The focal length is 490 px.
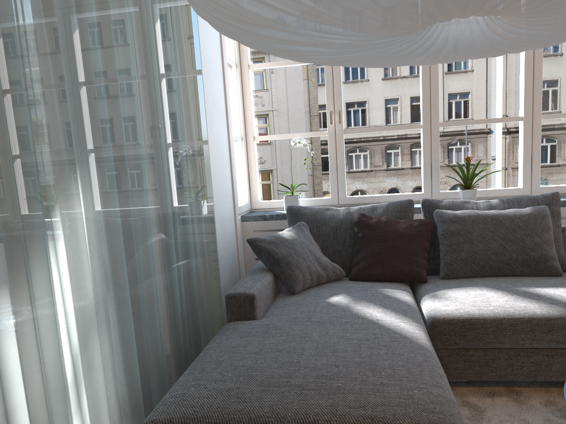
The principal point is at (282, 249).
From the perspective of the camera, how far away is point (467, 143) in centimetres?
5280

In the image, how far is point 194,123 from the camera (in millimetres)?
2636

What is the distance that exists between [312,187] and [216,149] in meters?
57.7

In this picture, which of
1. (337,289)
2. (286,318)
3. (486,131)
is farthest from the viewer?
(486,131)

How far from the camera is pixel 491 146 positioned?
51.6 metres

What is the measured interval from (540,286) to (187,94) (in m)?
2.10

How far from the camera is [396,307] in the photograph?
2360 millimetres

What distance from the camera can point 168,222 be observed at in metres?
2.25

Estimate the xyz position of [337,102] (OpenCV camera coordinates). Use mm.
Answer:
(407, -1079, 3615)

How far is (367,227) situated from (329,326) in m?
1.03

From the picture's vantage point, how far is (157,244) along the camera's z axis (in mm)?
2111

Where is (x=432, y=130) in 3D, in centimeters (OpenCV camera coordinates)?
(108, -86, 354)

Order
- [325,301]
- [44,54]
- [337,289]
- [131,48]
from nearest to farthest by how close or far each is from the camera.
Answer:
[44,54] < [131,48] < [325,301] < [337,289]

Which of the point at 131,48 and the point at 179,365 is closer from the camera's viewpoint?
the point at 131,48

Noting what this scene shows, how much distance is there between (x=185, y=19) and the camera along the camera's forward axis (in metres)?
2.57

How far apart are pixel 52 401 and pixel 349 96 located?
60.0m

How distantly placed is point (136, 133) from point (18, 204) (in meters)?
0.77

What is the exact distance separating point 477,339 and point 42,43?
80.6 inches

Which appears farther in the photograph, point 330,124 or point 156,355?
point 330,124

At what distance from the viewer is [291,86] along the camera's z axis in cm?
5897

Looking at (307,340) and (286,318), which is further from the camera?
(286,318)

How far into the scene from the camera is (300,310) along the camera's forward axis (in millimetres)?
2399

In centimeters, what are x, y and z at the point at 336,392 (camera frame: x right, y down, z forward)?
(17, 45, 153)
